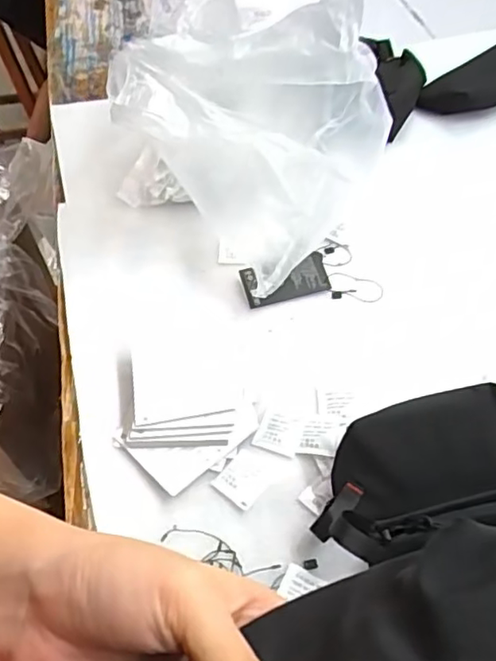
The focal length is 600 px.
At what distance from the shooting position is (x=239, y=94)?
2.122 feet

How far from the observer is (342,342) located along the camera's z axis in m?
0.610

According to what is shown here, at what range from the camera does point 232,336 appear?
2.016ft

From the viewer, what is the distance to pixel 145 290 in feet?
2.206

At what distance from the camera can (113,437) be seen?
534 millimetres

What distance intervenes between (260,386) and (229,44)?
0.336m

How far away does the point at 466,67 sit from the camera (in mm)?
938

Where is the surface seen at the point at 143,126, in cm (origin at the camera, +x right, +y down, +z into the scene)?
(-10.2, -19.9, 59.4)

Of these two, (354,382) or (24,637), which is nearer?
(24,637)

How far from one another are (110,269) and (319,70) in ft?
1.015

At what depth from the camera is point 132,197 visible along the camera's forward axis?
0.748 metres

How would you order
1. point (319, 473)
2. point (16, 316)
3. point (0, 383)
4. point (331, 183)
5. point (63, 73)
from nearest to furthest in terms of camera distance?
point (319, 473) → point (331, 183) → point (0, 383) → point (16, 316) → point (63, 73)

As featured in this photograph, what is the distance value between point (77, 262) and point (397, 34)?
2.381ft

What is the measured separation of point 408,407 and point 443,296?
0.593 metres

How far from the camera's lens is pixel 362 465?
0.475 metres

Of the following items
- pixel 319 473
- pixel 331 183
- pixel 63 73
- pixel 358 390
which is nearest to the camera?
pixel 319 473

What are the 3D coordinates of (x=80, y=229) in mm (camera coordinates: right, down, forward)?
(-207, -125, 746)

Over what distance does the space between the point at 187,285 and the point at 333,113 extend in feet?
0.790

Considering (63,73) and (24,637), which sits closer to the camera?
(24,637)

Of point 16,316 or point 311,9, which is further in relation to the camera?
point 16,316

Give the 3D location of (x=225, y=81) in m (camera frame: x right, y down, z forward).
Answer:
(-0.023, -0.255, 0.629)

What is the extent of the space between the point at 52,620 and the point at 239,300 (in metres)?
0.482

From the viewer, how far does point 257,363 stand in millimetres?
590
